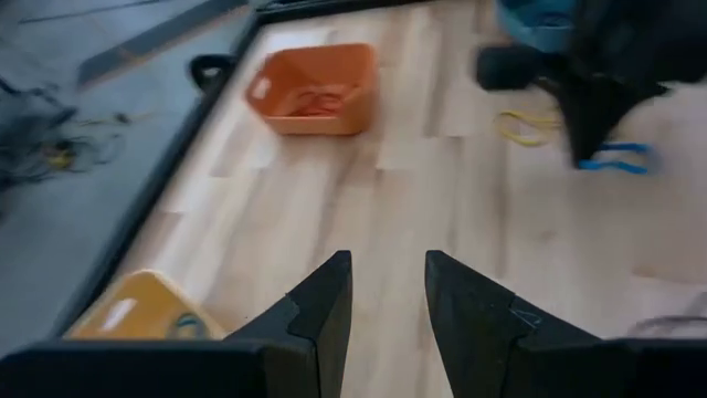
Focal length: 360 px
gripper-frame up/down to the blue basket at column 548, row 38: up 8.9 cm
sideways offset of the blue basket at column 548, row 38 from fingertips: right 18.4 cm
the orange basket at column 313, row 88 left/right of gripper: left
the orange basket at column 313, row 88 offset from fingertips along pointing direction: 40.8 cm
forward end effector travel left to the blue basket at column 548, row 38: 30.1 cm
